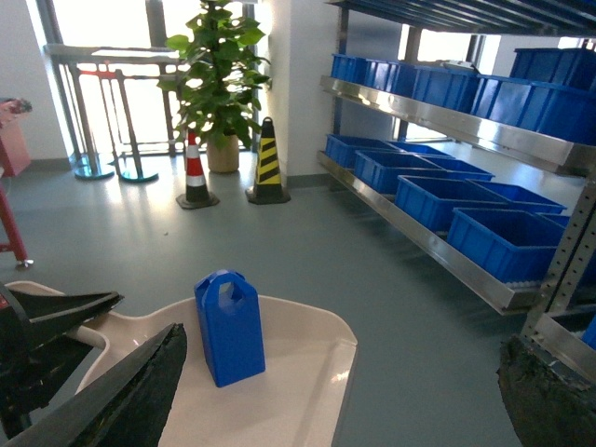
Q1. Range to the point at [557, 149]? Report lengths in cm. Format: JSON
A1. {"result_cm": 114.2}

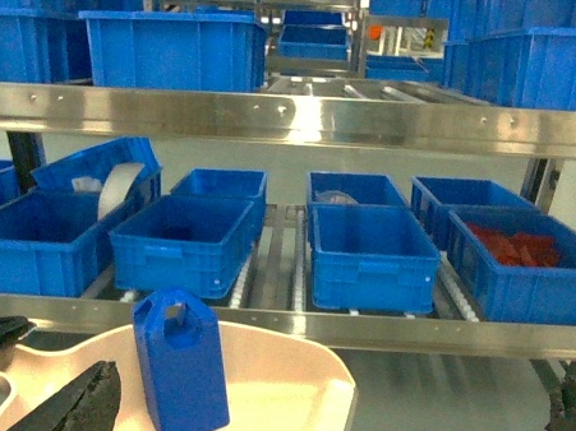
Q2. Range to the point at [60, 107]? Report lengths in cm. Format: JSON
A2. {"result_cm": 106.2}

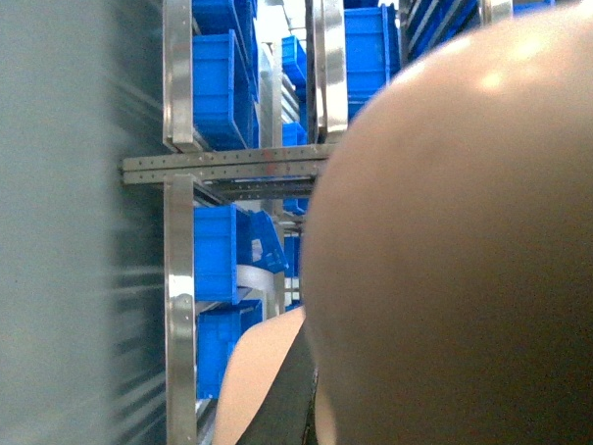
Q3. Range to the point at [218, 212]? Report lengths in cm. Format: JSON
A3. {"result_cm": 135.6}

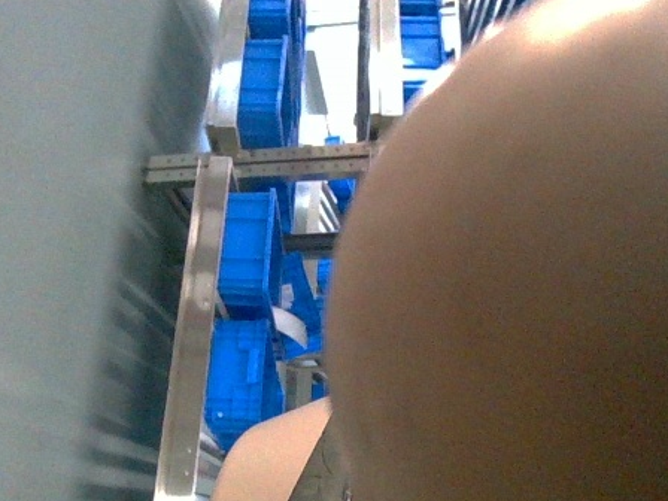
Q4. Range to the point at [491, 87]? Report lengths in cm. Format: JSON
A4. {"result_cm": 5.7}

